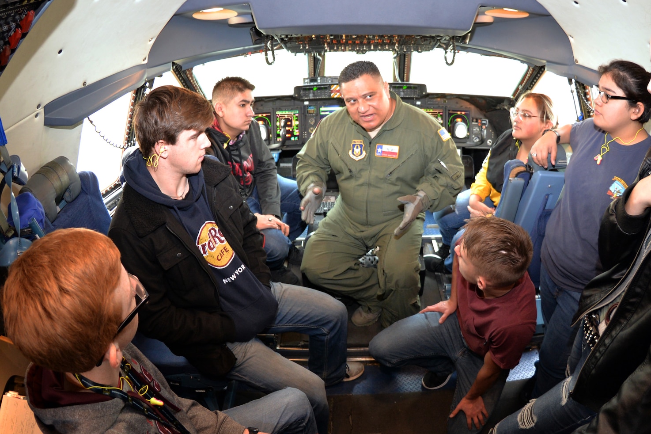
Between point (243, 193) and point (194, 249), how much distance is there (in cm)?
159

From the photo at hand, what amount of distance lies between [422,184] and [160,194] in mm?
1750

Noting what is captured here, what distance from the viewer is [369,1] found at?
133 inches

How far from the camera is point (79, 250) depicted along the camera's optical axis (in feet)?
4.34

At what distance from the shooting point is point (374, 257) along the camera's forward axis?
155 inches

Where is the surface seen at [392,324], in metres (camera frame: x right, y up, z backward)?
(0.38, -0.60, -2.97)

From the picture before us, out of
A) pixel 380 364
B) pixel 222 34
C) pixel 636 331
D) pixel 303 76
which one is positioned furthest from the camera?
pixel 303 76

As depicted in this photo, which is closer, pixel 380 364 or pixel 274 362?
pixel 274 362

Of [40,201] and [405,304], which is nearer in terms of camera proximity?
[40,201]

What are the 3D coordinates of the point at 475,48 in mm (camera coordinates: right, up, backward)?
(1243, 1391, -4302)

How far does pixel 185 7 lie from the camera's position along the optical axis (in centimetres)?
337

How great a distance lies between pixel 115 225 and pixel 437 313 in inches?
62.3

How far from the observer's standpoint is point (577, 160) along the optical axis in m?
2.31

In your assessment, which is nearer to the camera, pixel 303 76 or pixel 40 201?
pixel 40 201

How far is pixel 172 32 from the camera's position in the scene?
3.84 m

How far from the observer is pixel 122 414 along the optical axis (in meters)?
1.41

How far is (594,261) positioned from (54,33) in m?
2.51

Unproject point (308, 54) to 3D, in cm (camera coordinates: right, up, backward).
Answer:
(-14, 141, -461)

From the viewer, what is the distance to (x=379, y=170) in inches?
130

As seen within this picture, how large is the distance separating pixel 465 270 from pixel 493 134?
3.20m

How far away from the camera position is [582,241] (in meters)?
2.23

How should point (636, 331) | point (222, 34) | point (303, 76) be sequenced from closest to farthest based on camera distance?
1. point (636, 331)
2. point (222, 34)
3. point (303, 76)

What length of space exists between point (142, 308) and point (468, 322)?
1362 millimetres
